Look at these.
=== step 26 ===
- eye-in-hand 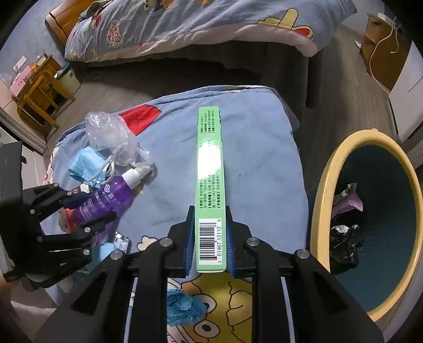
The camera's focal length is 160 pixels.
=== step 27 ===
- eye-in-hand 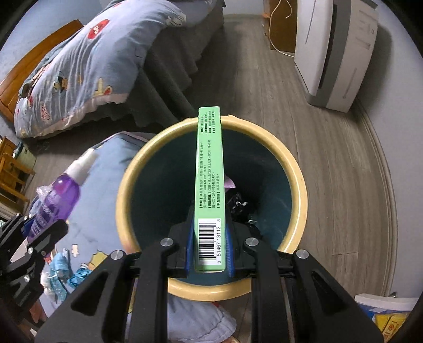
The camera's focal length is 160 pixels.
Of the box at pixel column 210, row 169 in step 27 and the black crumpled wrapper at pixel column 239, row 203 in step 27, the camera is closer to the box.
